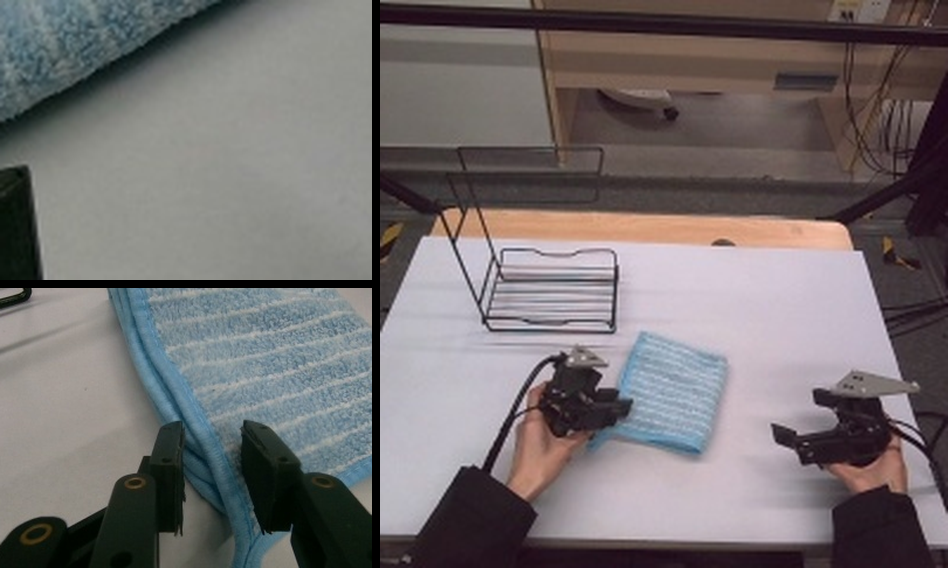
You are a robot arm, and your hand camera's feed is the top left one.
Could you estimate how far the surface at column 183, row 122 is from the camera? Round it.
~18 centimeters
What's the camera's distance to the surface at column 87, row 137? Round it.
~19 centimeters
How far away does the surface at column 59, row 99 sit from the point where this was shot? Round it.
~20 centimeters
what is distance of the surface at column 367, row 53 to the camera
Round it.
~18 centimeters
